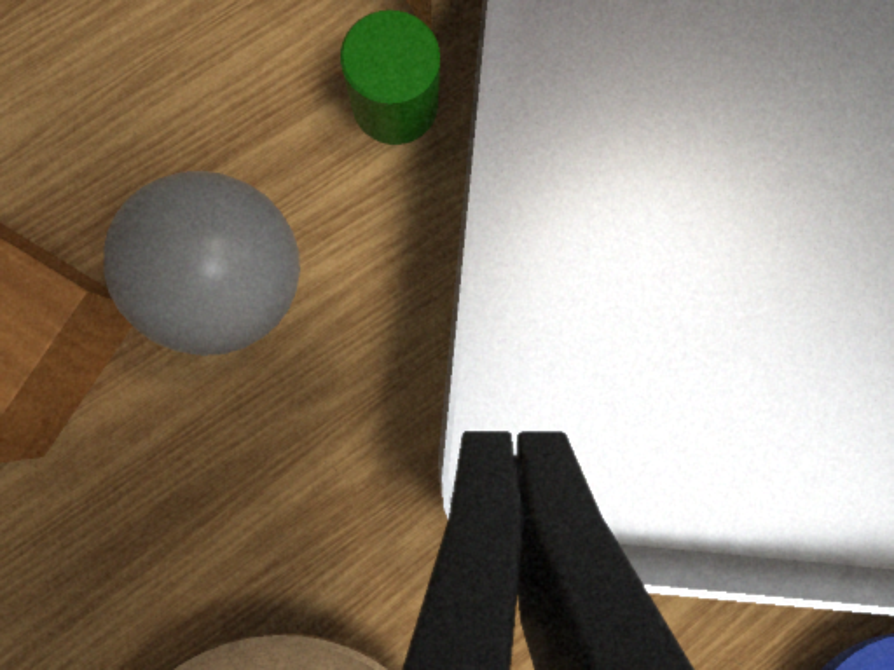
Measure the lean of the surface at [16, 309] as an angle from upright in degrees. ~90°
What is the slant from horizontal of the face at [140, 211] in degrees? ~29°
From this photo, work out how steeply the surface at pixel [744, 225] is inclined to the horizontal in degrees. ~0°
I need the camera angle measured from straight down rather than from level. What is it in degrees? ~7°
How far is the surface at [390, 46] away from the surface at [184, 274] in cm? ~9 cm
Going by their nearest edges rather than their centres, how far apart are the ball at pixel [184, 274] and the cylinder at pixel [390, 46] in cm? ~4 cm
